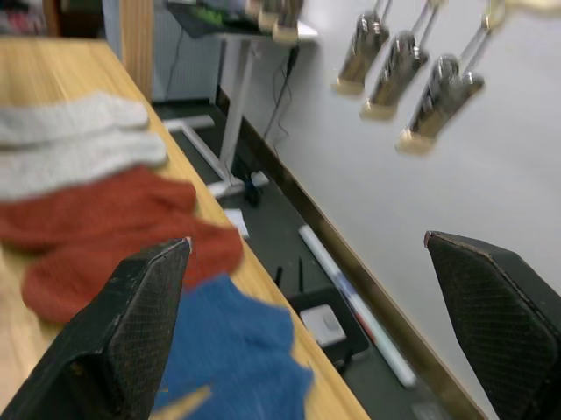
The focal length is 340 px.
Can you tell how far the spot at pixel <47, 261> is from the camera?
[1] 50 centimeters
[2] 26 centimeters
[2] 26 centimeters

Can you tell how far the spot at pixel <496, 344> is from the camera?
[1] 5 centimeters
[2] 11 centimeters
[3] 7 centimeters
[3] 7 centimeters

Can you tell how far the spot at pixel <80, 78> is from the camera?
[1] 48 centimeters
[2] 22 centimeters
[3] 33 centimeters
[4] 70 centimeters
[1] 48 centimeters

